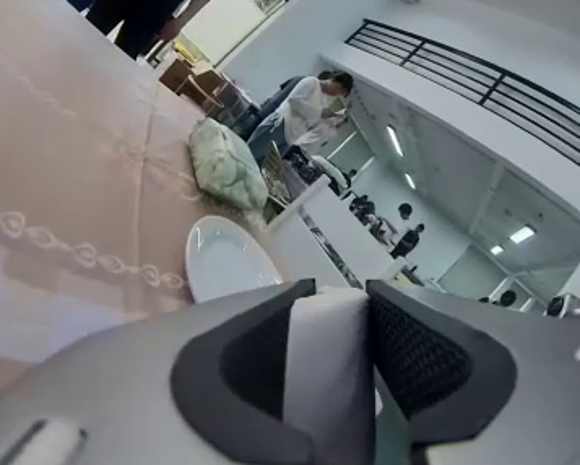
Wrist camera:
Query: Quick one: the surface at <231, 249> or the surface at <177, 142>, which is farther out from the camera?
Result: The surface at <177, 142>
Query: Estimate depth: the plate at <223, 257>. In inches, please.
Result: ~10.7 inches
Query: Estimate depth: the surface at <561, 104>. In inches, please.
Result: ~64.1 inches
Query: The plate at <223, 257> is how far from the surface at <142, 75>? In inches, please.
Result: ~17.5 inches
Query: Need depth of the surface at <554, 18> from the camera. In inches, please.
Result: ~55.8 inches
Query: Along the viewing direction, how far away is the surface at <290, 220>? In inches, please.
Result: ~30.2 inches
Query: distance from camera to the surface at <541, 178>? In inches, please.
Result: ~70.7 inches
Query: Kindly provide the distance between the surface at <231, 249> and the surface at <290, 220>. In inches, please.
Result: ~19.0 inches
